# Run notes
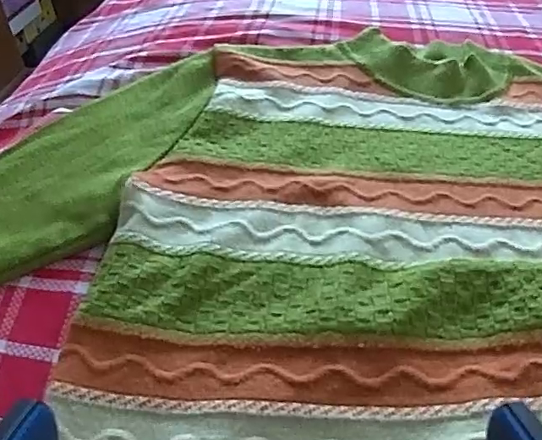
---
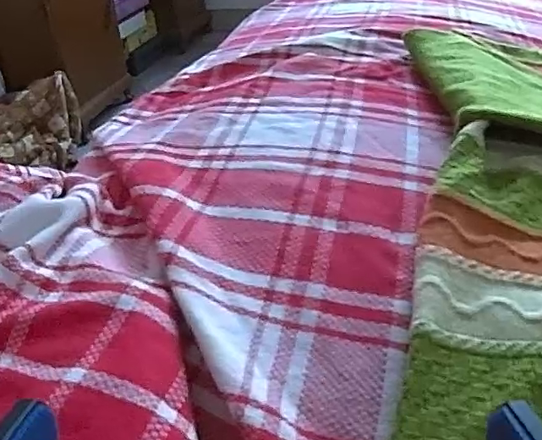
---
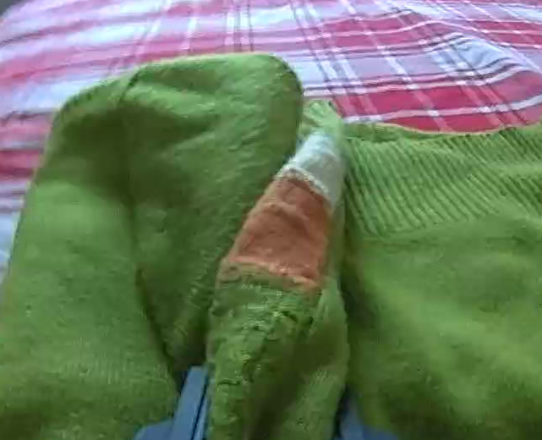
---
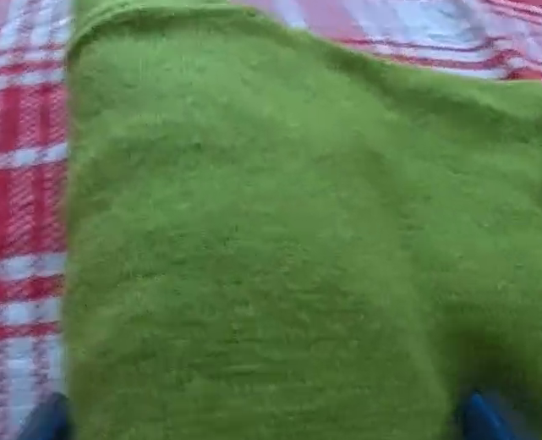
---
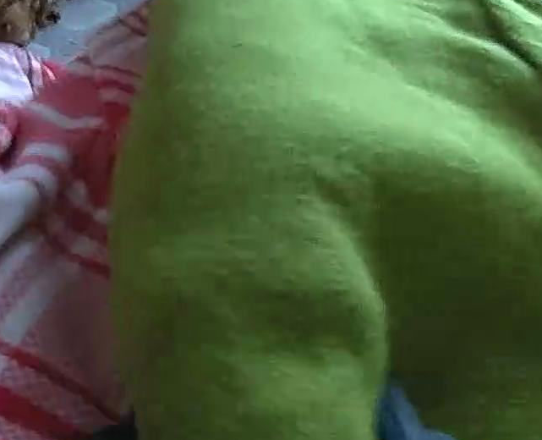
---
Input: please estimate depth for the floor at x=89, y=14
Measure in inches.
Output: 50.0 inches
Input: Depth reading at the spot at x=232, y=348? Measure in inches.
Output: 3.2 inches
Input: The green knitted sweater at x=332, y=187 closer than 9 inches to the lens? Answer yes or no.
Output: Yes
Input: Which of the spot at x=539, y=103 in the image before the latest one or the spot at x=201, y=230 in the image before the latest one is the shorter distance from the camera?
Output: The spot at x=201, y=230 in the image before the latest one
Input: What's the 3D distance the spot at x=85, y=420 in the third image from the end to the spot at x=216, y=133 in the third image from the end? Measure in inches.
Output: 4.0 inches
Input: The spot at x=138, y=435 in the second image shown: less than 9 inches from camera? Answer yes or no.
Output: Yes
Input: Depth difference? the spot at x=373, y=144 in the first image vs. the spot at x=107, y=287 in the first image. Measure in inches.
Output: 3.4 inches
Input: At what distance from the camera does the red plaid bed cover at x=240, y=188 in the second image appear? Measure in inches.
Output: 10.9 inches
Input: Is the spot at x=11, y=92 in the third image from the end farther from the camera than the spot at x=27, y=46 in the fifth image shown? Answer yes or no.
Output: No
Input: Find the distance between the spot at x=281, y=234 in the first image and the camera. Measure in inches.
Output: 10.7 inches
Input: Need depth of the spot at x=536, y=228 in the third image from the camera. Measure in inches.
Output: 7.8 inches
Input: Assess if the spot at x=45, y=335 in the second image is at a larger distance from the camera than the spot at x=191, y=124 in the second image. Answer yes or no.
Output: No
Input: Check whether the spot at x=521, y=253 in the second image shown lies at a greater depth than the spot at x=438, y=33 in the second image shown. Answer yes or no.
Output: No
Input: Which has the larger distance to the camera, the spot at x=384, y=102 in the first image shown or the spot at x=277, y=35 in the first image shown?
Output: The spot at x=277, y=35 in the first image shown
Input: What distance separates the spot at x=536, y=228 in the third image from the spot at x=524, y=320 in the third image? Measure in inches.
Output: 2.3 inches
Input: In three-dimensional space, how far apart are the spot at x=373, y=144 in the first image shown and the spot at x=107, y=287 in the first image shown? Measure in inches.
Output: 7.3 inches
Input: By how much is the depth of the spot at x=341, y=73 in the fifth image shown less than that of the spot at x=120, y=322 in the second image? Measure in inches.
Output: 2.3 inches
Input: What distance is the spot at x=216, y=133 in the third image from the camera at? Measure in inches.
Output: 6.8 inches
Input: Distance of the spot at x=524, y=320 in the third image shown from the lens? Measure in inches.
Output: 6.1 inches
